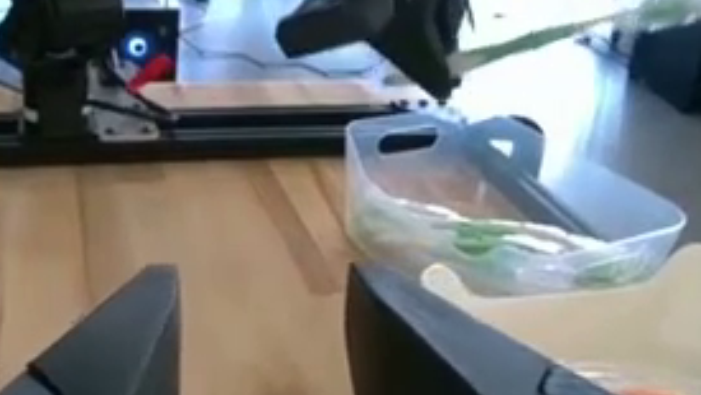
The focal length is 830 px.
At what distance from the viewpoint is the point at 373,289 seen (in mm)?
99

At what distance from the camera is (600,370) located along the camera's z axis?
0.477 meters

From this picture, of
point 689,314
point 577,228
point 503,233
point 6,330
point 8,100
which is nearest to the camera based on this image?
point 6,330

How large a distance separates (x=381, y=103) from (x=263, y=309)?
382 millimetres

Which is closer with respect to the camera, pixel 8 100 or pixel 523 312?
pixel 523 312

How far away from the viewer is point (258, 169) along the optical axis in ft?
2.303

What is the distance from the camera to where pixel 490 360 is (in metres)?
0.081

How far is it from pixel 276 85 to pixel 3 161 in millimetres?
311

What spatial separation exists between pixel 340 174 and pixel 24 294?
302 mm

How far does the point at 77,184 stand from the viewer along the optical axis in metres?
0.635

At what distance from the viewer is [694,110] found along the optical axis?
136.42 inches

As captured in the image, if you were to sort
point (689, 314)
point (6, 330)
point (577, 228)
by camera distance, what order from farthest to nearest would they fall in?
point (577, 228), point (689, 314), point (6, 330)

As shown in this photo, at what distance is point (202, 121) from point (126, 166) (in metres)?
0.089

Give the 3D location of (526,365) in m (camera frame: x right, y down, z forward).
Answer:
(0.015, 0.015, 0.080)

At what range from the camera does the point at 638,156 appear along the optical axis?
304.2 cm

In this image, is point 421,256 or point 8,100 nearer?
point 421,256

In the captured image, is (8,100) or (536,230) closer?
(536,230)

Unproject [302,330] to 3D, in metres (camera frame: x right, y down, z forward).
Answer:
(-0.032, 0.081, 0.516)

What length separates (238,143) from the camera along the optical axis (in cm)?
71.2

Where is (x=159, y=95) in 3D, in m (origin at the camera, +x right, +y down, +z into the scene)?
(-0.187, -0.100, 0.789)

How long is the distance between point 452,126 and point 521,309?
11.26 inches

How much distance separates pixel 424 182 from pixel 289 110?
147 mm

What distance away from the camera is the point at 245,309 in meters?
0.525
